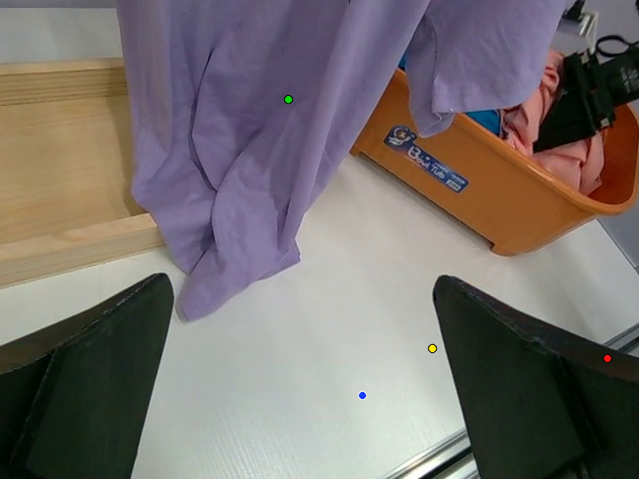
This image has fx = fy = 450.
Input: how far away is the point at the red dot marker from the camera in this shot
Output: 3.3 in
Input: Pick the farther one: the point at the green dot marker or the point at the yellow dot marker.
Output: The point at the yellow dot marker
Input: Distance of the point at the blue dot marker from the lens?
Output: 19.0 in
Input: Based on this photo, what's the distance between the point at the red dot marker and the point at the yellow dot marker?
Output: 18.7 in
